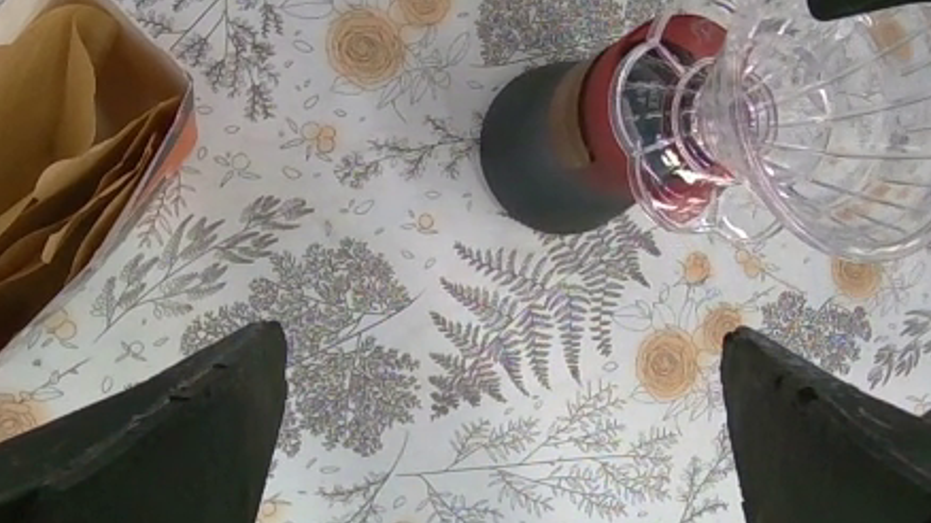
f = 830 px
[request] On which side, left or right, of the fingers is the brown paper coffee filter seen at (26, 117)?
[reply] left
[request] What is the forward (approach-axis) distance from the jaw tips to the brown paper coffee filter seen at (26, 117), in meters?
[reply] 0.129
